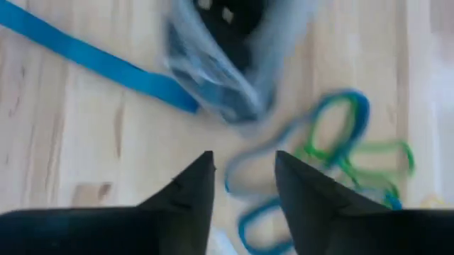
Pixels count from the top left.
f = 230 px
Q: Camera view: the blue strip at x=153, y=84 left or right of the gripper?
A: left
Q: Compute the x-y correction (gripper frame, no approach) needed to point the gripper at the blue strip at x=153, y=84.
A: left 7.1 cm; up 2.1 cm
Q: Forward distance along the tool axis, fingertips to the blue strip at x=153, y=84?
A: approximately 9.6 cm
